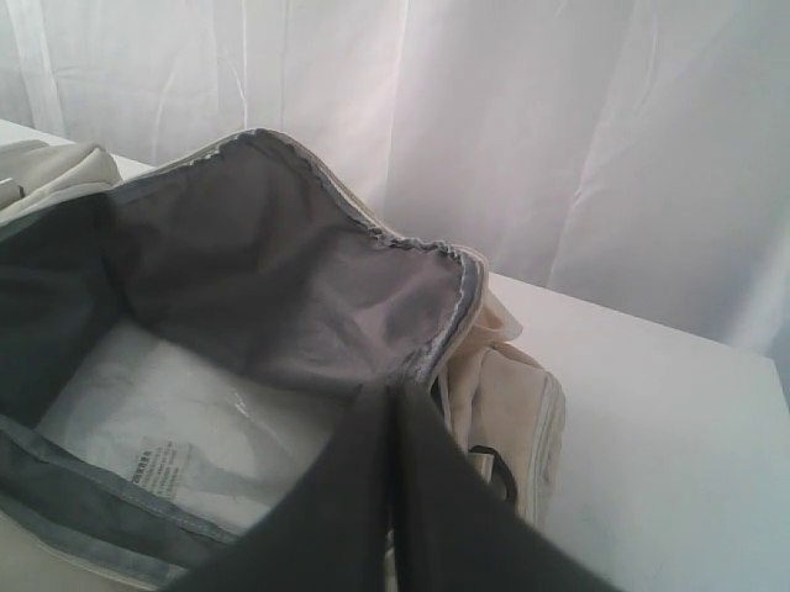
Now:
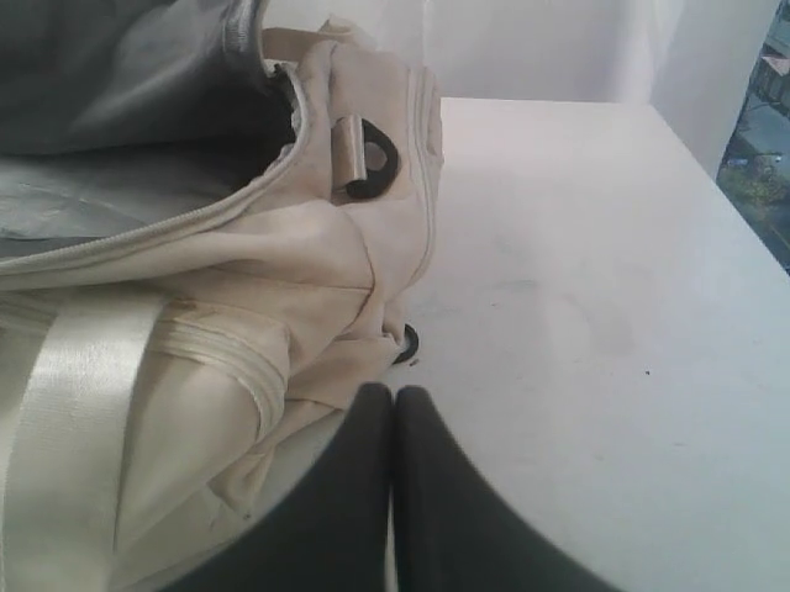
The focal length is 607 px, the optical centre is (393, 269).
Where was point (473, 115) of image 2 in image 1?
[591, 330]
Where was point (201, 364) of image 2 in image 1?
out of view
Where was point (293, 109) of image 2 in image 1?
hidden
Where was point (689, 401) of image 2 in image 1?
out of view
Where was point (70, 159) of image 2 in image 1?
[250, 376]
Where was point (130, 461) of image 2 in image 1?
out of view
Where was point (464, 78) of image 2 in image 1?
[591, 277]
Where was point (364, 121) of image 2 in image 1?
[494, 454]
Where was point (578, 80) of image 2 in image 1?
[702, 305]
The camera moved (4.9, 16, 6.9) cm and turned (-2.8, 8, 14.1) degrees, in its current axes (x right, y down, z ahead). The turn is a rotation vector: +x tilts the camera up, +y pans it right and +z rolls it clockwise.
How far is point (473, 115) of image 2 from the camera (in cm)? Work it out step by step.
In image 1: (591, 330)
Lens distortion: small
Corrected for the turn = (591, 330) rotated by (2.8, -8, -14.1) degrees = (506, 261)
Disparity in y = 261 - 115 = 146 px
Pixels from centre = 261 - 269 = -8 px
Depth = (focal length * move down - pixels from centre * move ahead) / disparity = (607 * 16 - (-8) * 6.9) / 146 = (9712 - (-55.2)) / 146 = 9767.2 / 146 = 66.9 cm
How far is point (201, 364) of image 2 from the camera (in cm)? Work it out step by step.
In image 1: out of view, so can't triangulate
Depth by eye ≈ 21.1 cm
